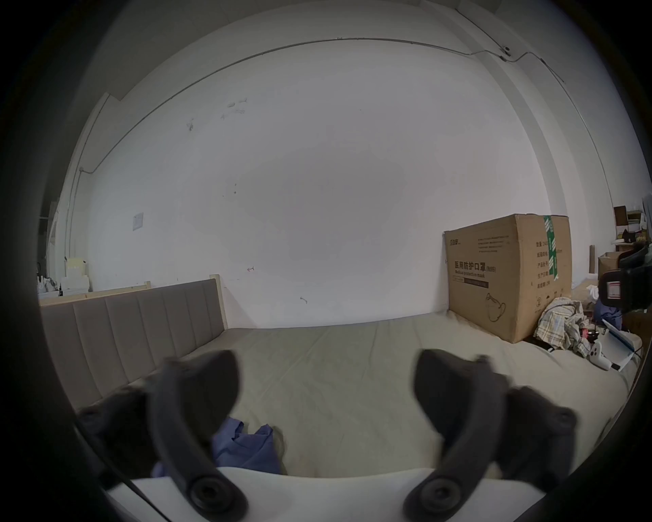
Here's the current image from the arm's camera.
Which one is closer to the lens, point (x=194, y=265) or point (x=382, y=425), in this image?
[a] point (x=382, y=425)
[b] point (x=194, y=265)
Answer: a
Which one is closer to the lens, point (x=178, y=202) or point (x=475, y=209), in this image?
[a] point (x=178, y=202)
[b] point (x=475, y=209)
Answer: b
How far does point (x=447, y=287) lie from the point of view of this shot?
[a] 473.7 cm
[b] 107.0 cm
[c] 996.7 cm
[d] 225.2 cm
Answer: b
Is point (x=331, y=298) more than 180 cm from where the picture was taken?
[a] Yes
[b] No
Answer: b
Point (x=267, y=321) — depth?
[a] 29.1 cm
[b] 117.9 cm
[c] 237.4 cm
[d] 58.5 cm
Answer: b
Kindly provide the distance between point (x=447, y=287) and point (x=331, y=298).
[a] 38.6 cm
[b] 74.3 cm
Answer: b
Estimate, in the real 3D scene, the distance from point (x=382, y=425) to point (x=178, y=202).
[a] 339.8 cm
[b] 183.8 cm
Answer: b
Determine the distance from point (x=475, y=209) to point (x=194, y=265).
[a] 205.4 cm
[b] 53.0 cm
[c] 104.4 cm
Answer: a
